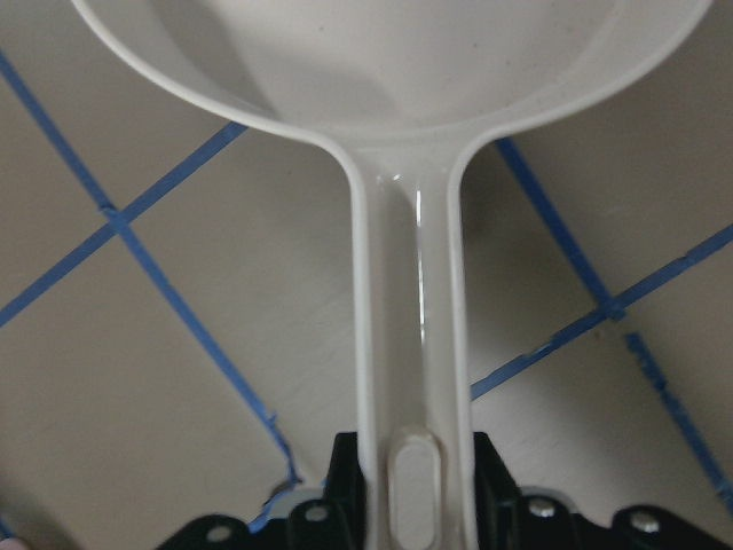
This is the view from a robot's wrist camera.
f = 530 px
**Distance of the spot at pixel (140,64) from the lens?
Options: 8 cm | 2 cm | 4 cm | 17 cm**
17 cm

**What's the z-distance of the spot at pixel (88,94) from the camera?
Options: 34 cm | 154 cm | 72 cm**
34 cm

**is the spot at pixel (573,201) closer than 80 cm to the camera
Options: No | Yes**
Yes

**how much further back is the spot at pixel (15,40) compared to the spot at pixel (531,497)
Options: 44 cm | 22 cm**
22 cm

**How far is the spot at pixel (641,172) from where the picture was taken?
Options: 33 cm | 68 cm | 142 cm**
33 cm

